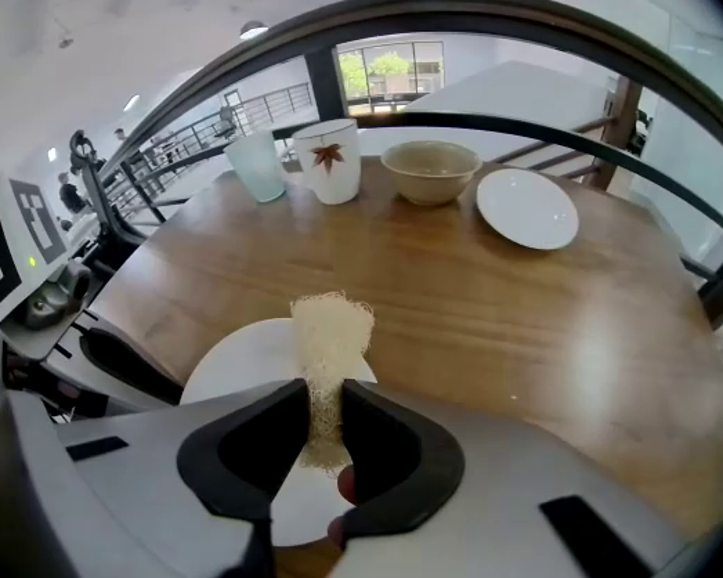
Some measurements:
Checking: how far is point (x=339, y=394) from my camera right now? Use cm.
10.0 centimeters
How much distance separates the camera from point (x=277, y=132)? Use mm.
412 millimeters
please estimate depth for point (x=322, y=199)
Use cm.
26.1 centimeters
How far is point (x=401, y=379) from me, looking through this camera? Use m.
0.134 meters
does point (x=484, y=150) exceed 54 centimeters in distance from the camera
Yes
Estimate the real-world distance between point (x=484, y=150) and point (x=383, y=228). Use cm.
164.8 centimeters
